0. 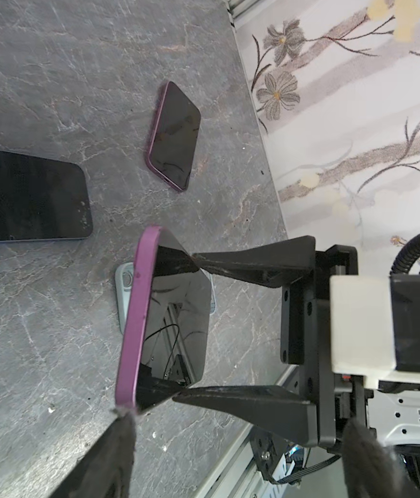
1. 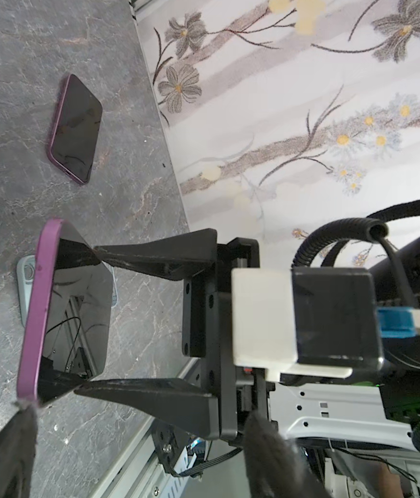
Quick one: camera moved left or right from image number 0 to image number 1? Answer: Right.
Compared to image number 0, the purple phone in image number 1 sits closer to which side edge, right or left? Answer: Left.
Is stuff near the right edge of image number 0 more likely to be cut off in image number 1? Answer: No.
